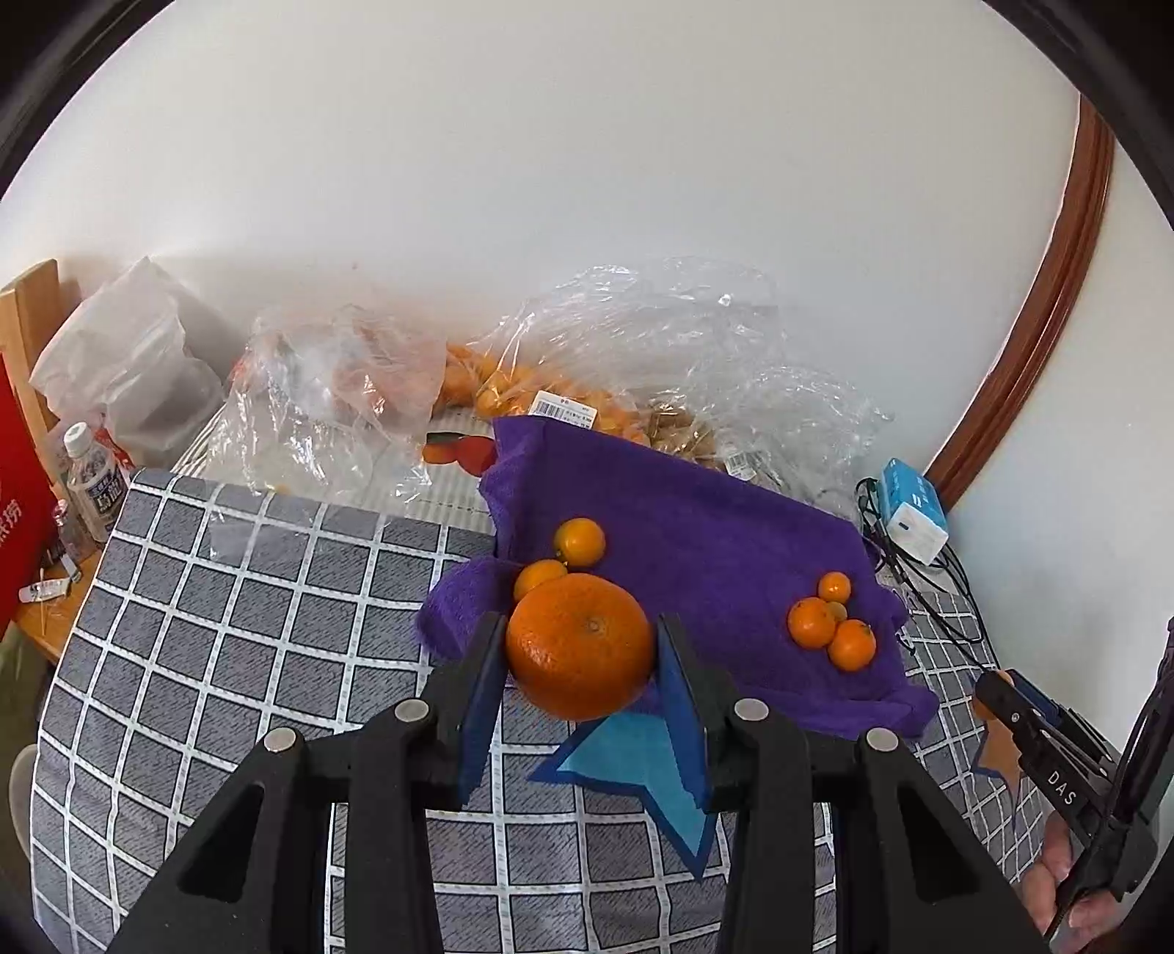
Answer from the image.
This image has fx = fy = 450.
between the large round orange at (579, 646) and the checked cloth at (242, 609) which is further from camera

The checked cloth

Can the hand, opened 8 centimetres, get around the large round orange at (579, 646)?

Yes

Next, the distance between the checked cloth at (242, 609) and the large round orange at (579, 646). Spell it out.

Twenty-two centimetres

